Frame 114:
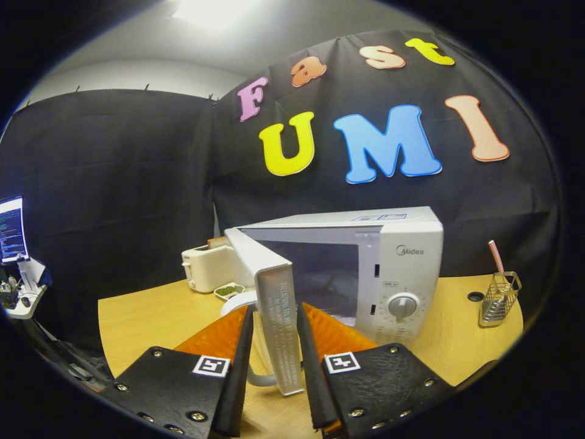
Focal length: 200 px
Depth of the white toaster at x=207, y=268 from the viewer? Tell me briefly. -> I'd estimate 0.58 m.
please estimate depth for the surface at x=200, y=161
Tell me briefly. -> The depth is 1.16 m.
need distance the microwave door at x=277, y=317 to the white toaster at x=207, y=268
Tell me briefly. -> Looks like 0.54 m.
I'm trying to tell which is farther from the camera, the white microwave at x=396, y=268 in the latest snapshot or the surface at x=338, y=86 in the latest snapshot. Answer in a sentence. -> It would be the surface at x=338, y=86 in the latest snapshot.
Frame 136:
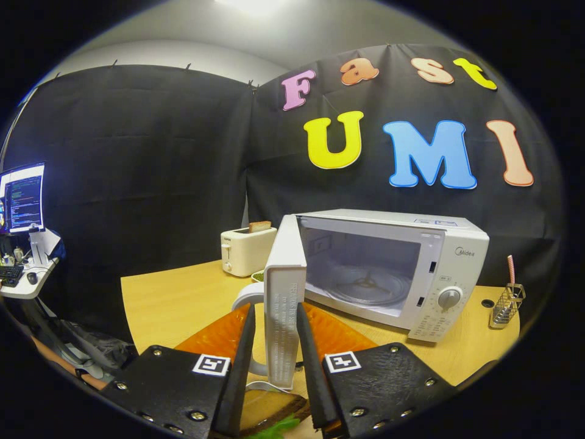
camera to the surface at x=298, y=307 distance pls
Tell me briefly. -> 0.13 m, roughly.
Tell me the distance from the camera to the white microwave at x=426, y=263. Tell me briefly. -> Around 0.25 m.
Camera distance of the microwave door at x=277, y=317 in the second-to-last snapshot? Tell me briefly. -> Looks like 0.12 m.
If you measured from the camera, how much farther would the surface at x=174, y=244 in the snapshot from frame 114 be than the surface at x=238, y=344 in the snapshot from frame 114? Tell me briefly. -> About 0.95 m.
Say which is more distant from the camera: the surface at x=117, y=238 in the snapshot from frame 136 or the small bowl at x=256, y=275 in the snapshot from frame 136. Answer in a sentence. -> The farther one is the surface at x=117, y=238 in the snapshot from frame 136.
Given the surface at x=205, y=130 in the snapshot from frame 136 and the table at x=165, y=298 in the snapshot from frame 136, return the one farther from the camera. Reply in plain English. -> The surface at x=205, y=130 in the snapshot from frame 136, by depth.
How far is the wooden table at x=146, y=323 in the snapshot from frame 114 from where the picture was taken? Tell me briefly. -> About 0.34 m from the camera.
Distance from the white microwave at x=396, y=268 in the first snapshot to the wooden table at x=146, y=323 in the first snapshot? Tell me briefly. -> Roughly 0.57 m.
